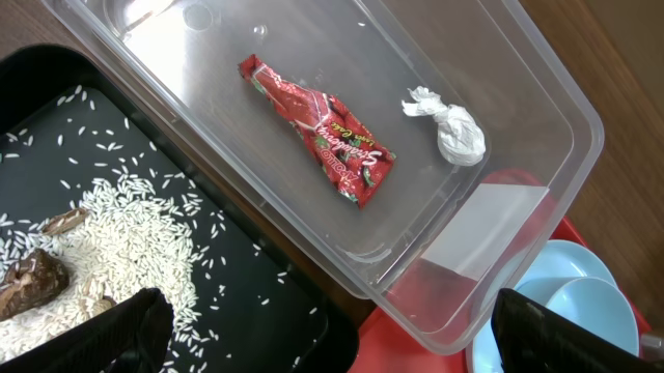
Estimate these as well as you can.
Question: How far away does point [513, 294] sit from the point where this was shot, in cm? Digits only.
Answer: 8.7

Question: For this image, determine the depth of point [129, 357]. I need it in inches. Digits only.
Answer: 3.2

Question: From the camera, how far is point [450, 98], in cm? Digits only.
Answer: 29.2

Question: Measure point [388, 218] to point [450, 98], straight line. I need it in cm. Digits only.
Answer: 11.8

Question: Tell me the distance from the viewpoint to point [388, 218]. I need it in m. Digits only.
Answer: 0.279

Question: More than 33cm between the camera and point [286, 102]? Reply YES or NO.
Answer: NO

